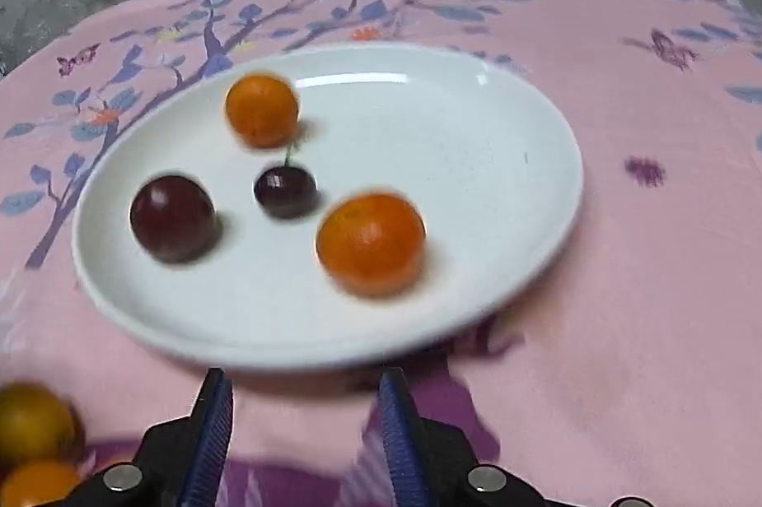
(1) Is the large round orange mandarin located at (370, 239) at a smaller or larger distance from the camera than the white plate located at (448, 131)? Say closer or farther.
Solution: closer
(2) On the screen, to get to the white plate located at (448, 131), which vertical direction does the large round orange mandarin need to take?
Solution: up
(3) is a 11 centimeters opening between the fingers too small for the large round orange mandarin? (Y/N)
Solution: N
